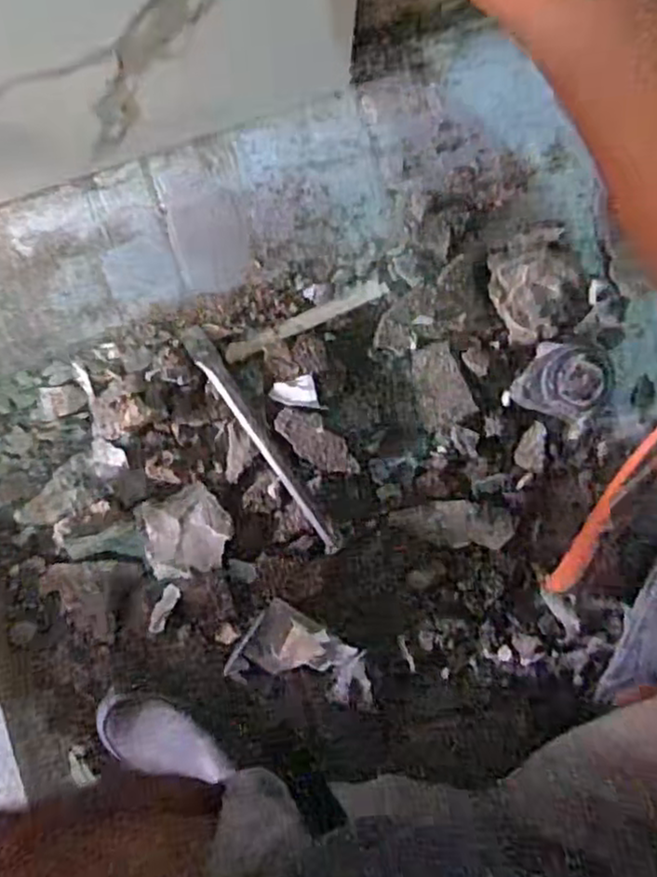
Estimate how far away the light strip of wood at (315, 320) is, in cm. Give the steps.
Opposite edges: (225, 357), (386, 284)
Physical size ≈ 16.0 cm
Size in pixels = √((386 - 225)² + (357 - 284)²) = 177 px
Focal length ≈ 710 px
Depth = focal length × physical size / size in pixels = 710 × 16.0 / 177 = 64.2 cm
